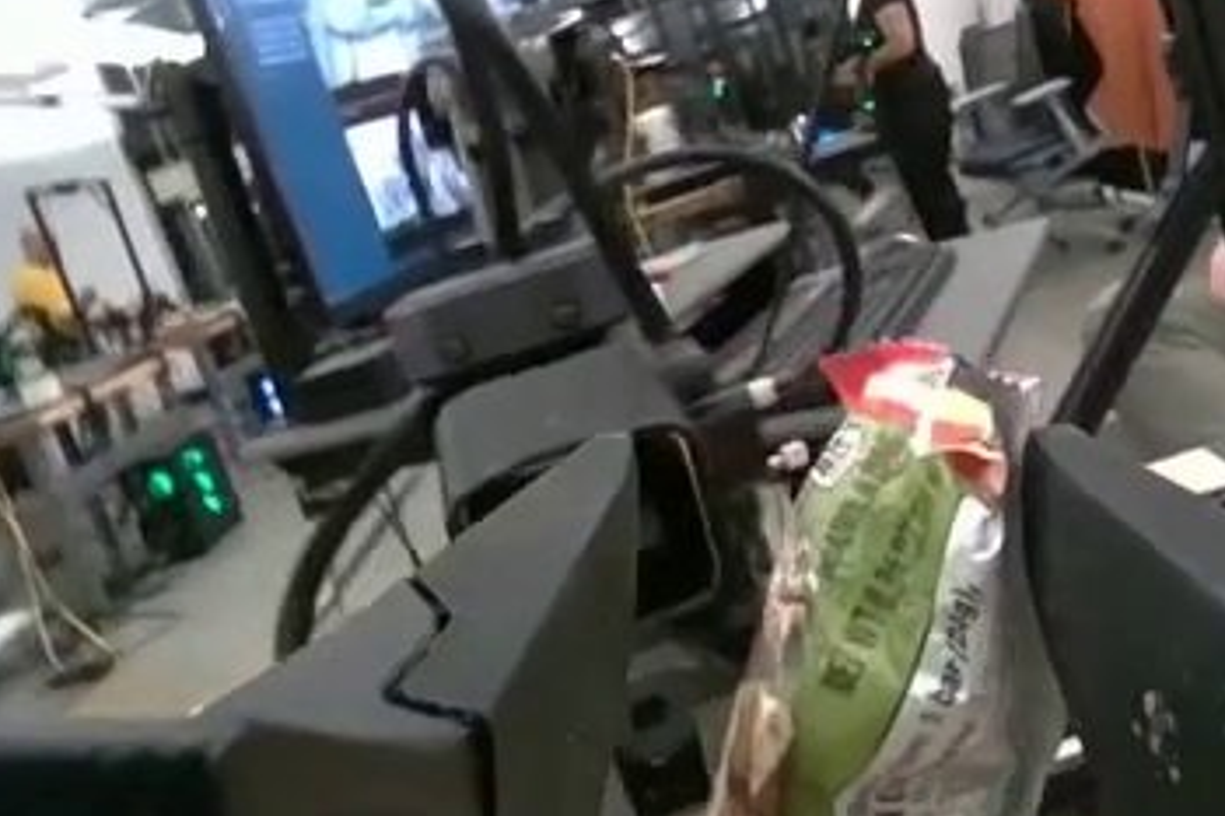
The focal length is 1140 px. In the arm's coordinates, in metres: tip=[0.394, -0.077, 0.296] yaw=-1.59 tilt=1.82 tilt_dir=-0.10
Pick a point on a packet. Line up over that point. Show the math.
Packet: at (897, 716)
Going straight down, the gripper lands at: (821, 464)
Offset right in the picture ~ -0.001 m
Offset up in the picture ~ -0.014 m
Picture right, in the arm's axes = (cos(yaw), sin(yaw)) = (cos(-1.59), sin(-1.59)) = (-0.019, -1.000)
Picture up, in the arm's axes = (-sin(yaw), cos(yaw)) = (1.000, -0.019)
Move = offset right * picture right + offset up * picture up = -0.001 * (-0.019, -1.000) + (-0.014) * (1.000, -0.019) = (-0.014, 0.001) m
Target = tip + move = (0.394, -0.077) + (-0.014, 0.001) = (0.380, -0.076) m
Distance to move = sqrt((-0.014)**2 + 0.001**2) = 0.014 m
Already lined up (within 0.02 m)? 0.014 < 0.02, so yes
